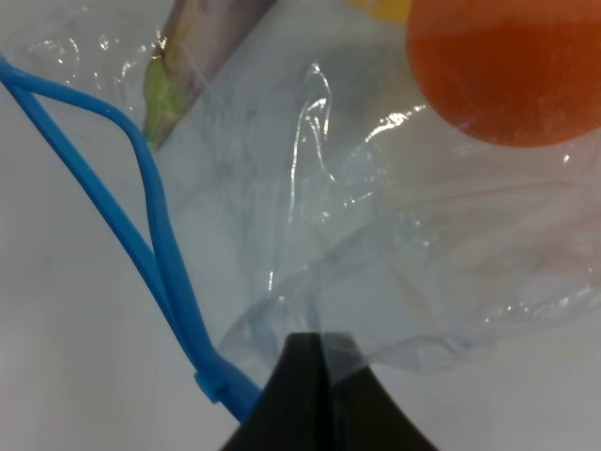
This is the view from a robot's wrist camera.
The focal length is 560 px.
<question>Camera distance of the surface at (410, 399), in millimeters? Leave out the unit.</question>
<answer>230</answer>
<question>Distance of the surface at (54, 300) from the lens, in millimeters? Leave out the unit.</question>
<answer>384</answer>
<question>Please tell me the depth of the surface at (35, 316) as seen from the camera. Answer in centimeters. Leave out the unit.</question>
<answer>39.5</answer>
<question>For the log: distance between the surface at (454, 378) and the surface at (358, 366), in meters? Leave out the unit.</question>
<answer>0.135</answer>
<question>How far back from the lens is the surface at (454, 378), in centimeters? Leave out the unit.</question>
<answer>22.1</answer>
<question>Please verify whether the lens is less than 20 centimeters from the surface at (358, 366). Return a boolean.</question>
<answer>True</answer>
